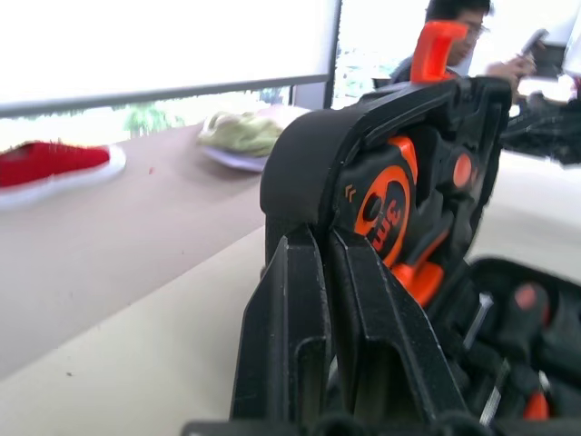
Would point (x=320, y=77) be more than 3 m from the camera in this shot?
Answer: No.
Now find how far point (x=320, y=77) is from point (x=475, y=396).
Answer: ~1.260 m.
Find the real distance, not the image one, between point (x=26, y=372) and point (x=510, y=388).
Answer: ~0.282 m.
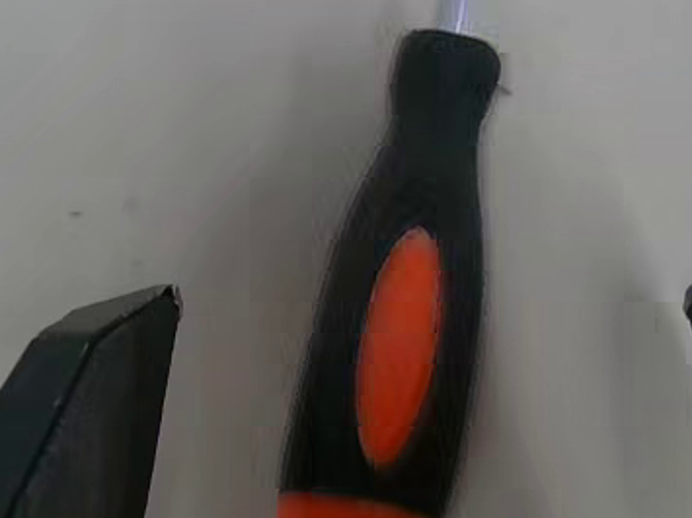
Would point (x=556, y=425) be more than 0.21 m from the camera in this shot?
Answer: No.
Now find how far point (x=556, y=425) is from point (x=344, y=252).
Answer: ~0.043 m.
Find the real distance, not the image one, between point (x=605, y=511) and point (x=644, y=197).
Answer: ~0.056 m.
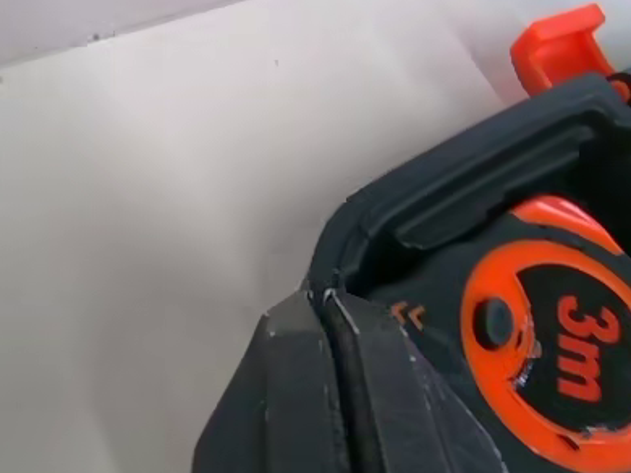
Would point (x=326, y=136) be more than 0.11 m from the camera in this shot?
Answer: Yes.
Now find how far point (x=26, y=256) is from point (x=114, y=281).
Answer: ~0.018 m.
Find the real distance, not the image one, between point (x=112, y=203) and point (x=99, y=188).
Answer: ~0.005 m.
